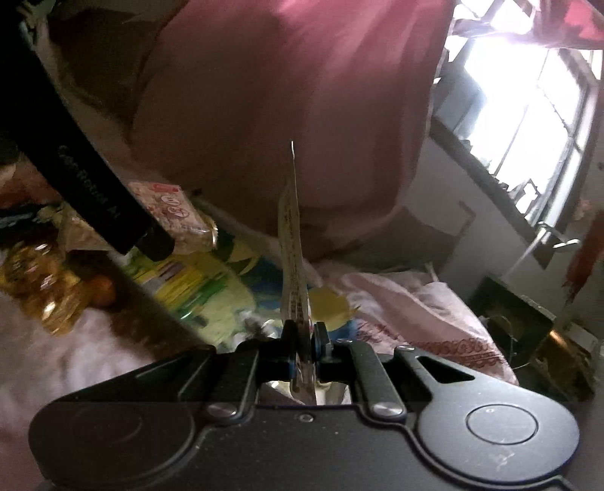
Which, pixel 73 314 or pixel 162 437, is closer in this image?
pixel 162 437

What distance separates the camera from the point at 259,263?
46.6 cm

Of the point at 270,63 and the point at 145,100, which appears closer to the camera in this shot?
the point at 145,100

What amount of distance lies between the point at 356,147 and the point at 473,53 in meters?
0.761

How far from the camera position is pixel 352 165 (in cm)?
65.9

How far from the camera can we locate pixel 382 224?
0.622 m

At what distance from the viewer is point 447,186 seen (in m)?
0.841

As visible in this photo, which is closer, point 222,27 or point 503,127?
point 222,27

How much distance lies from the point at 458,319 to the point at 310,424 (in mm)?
544

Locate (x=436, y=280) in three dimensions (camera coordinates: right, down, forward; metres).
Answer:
(0.322, 0.049, 0.642)

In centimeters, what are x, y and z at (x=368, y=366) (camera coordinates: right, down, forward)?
(1.9, 3.2, 8.1)

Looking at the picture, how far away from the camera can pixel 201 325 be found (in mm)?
282

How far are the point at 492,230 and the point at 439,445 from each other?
110.6 cm

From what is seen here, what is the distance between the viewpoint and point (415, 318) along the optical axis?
489mm

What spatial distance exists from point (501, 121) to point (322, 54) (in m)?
0.821

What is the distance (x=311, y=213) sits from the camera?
703 millimetres

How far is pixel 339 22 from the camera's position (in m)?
0.552

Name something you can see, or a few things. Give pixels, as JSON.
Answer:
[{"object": "golden wrapped snack", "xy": [42, 287]}, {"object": "thin flat snack packet", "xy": [293, 242]}]
